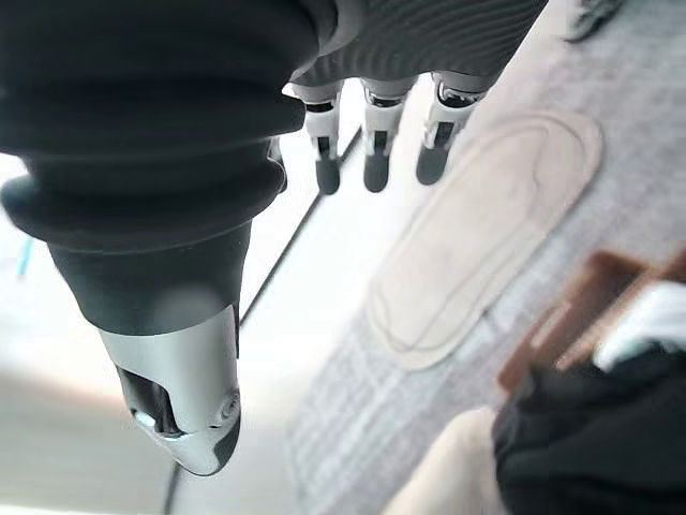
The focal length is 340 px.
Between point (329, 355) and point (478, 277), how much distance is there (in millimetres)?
599

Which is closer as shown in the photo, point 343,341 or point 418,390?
point 418,390

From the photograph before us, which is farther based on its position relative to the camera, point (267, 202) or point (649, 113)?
point (649, 113)

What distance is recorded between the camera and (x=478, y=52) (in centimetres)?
10.0

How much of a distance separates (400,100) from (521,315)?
26.21 inches

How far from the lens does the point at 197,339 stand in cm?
6.4

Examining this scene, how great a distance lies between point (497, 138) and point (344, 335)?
2.393ft

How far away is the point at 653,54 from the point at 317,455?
1.25m

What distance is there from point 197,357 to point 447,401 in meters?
0.78

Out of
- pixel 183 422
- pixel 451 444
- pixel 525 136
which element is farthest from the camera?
pixel 525 136

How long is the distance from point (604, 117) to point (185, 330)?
891 mm

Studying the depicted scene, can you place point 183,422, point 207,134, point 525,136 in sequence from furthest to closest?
point 525,136
point 183,422
point 207,134

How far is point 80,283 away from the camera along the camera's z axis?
0.05 metres

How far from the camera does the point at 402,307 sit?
0.96 m

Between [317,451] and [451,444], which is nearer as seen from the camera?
[451,444]

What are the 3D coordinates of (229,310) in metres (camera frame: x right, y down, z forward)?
(-0.021, 0.008, 0.068)

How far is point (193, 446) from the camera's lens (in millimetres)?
78

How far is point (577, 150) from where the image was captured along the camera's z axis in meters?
0.69

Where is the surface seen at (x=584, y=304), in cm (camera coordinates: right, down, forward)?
(38.7, 4.7, 52.1)

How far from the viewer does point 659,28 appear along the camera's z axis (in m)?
0.63

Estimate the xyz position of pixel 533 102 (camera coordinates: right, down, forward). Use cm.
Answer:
(49.1, -41.5, 82.9)

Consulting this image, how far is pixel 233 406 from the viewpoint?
3.16 inches

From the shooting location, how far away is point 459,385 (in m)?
0.73
